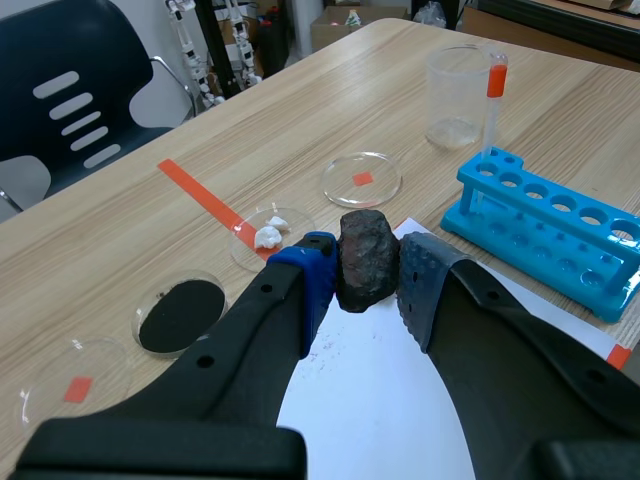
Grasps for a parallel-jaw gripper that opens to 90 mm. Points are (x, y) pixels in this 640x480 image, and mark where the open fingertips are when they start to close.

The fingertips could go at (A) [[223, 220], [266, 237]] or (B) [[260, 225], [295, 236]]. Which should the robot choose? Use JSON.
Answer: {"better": "B", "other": "finger_hits_object"}

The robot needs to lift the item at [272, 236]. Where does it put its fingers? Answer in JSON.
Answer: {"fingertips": [[251, 227], [297, 247]]}

